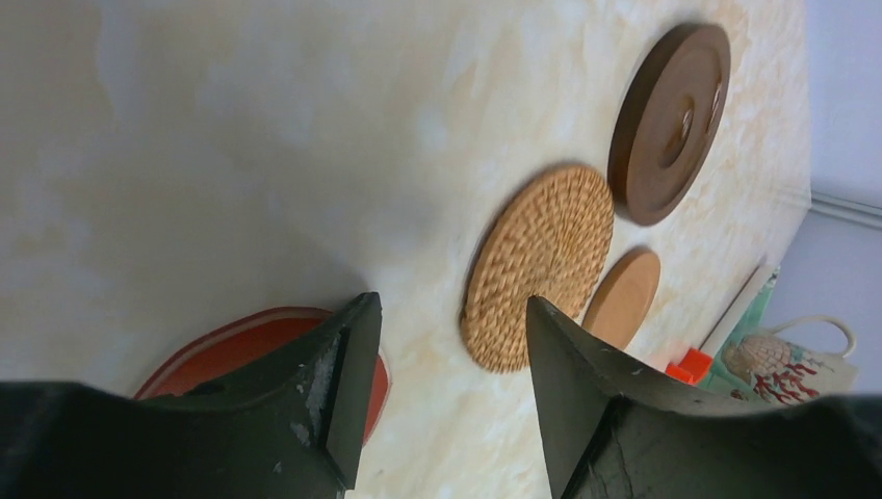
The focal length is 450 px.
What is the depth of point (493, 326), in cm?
20.2
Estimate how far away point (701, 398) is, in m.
0.069
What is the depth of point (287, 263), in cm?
12.6
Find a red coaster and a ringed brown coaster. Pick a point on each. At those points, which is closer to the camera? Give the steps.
Red coaster: at (237, 343), depth ≈ 12.3 cm
Ringed brown coaster: at (546, 244), depth ≈ 20.4 cm
Comparison: 12.3 < 20.4
Answer: red coaster
